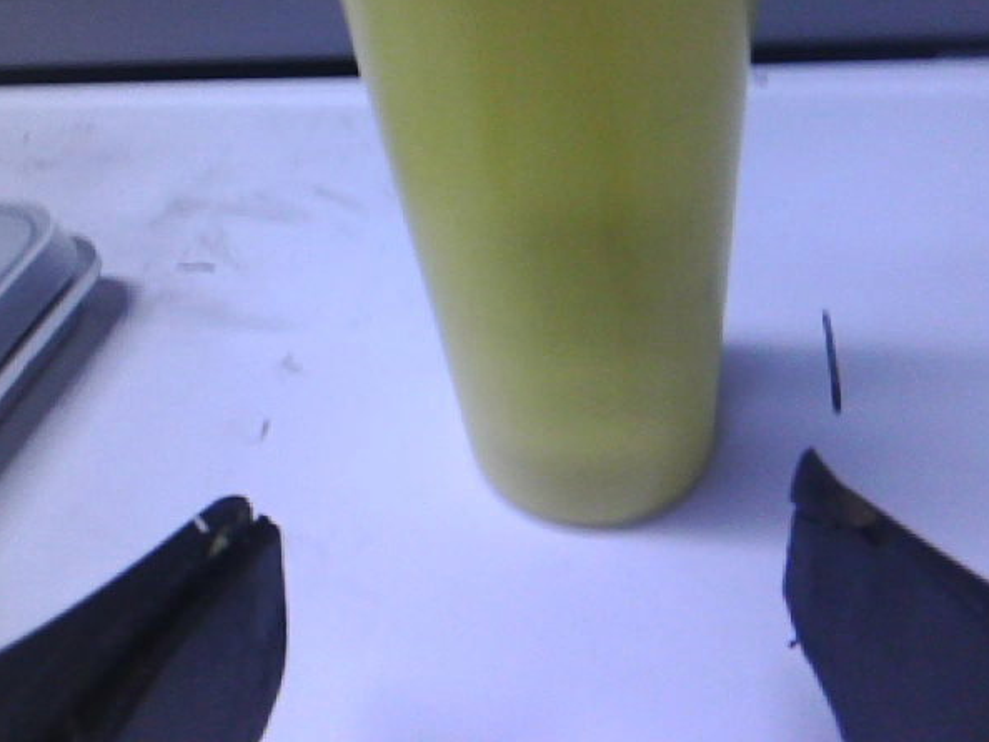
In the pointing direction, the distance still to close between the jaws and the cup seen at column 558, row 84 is 2 cm.
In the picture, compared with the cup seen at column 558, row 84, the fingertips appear lower.
